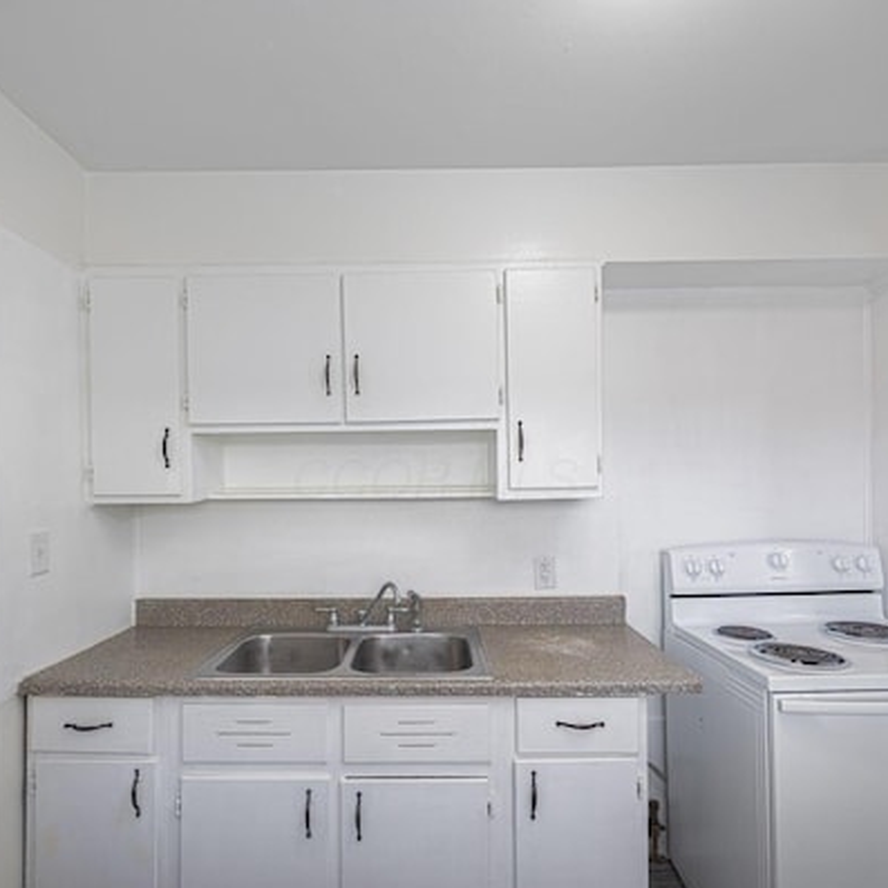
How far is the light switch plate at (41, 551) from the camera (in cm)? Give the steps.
Edge pixels: (40, 530), (40, 576)
Real size ≈ 13.1 cm
Size in pixels = 576 - 530 = 46 px
Focal length ≈ 570 px
Distance from the camera = focal length * real size / size in pixels = 570 * 13.1 / 46 = 162.3 cm
